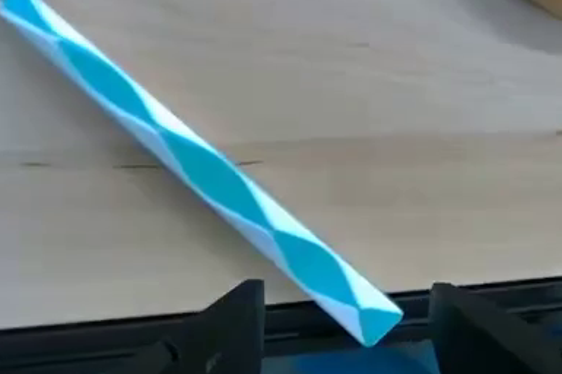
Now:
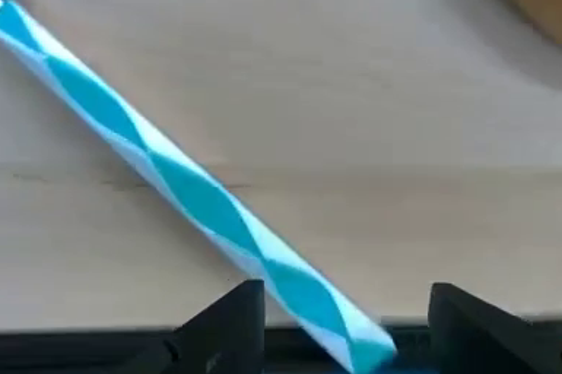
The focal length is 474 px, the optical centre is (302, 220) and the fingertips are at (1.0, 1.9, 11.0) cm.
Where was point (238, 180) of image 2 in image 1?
[249, 157]
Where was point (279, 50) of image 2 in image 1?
[280, 28]
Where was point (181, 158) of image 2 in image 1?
[192, 136]
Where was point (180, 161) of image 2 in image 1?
[191, 139]
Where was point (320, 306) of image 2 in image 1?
[332, 276]
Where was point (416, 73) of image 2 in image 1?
[411, 45]
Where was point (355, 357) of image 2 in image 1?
[364, 325]
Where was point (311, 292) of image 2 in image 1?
[323, 263]
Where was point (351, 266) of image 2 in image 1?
[355, 237]
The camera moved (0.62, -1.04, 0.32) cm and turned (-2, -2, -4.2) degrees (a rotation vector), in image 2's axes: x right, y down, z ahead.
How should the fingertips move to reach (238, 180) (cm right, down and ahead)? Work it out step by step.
Same point in image 1: (249, 157)
Lens distortion: small
Corrected for the turn = (249, 157) rotated by (2, 2, 4.2) degrees = (271, 137)
Disparity in y = 137 - 180 = -43 px
Pixels from centre = 137 - 220 = -83 px
Depth = (focal length × move down - pixels from centre × move ahead) / disparity = (474 × (-1.04) - (-83) × 0.32) / (-43) = (-492.96 - (-26.56)) / (-43) = -466.4 / (-43) = 10.8 cm
Right of the camera = (x - centre x) × depth / focal length = (238 - 302) × 10.8 / 474 = -1.5 cm
Down from the camera = (y - centre y) × depth / focal length = (180 - 220) × 10.8 / 474 = -0.9 cm
From the fingertips = (right, down, depth) - fingertips = (-1.5, -0.9, 10.8) - (1.0, 1.9, 11.0) = (-2.5, -2.8, -0.2) cm
Is that point where the fingertips would close? no
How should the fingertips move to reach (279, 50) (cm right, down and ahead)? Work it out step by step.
Same point in image 1: (280, 28)
Lens distortion: small
Corrected for the turn = (280, 28) rotated by (2, 2, 4.2) degrees = (311, 8)
Disparity in y = 8 - 50 = -42 px
Pixels from centre = 8 - 220 = -212 px
Depth = (focal length × move down - pixels from centre × move ahead) / disparity = (474 × (-1.04) - (-212) × 0.32) / (-42) = (-492.96 - (-67.84)) / (-42) = -425.12 / (-42) = 10.1 cm
Right of the camera = (x - centre x) × depth / focal length = (279 - 302) × 10.1 / 474 = -0.5 cm
Down from the camera = (y - centre y) × depth / focal length = (50 - 220) × 10.1 / 474 = -3.6 cm
From the fingertips = (right, down, depth) - fingertips = (-0.5, -3.6, 10.1) - (1.0, 1.9, 11.0) = (-1.5, -5.5, -0.9) cm
Is that point where the fingertips would close? no
